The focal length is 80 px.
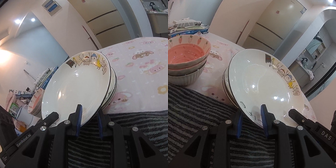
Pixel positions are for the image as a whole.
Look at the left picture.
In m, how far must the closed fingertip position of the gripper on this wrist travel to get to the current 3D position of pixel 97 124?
0.054

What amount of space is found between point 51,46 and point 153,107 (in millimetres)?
3687

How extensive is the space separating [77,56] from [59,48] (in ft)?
12.250

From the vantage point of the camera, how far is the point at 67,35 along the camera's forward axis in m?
1.502

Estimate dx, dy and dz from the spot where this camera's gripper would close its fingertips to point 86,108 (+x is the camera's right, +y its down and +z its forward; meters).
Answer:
(-0.006, 0.001, 0.010)

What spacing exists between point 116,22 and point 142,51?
3.142 feet

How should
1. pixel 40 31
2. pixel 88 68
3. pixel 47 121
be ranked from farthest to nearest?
1. pixel 40 31
2. pixel 88 68
3. pixel 47 121

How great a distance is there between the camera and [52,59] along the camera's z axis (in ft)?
9.598

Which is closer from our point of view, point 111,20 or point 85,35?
point 111,20

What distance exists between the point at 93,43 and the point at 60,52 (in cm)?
247.2

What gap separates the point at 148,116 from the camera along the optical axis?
0.300ft

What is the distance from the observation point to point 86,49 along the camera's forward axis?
5.415 ft

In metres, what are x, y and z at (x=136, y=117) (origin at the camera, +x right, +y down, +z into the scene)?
(0.090, 0.058, 0.107)

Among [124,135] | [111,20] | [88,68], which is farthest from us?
[111,20]

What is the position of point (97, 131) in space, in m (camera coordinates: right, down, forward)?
(0.026, 0.095, 0.139)

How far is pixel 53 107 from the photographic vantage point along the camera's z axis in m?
0.195

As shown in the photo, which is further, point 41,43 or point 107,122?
point 41,43

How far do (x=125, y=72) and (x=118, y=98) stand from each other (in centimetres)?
9.6

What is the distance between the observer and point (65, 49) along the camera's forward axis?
1797mm

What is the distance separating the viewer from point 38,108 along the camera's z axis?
0.780 feet

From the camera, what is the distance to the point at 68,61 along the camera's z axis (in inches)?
8.79

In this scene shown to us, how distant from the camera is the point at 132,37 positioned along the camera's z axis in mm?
1242

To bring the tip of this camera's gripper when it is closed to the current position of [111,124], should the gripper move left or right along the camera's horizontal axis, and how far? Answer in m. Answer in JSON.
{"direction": "right", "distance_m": 0.018}

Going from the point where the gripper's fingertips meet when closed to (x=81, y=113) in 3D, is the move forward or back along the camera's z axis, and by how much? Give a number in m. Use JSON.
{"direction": "back", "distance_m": 0.026}

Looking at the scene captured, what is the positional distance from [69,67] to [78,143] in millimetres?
198

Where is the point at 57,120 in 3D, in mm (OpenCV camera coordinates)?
(-64, 84, 167)

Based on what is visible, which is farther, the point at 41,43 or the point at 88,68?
the point at 41,43
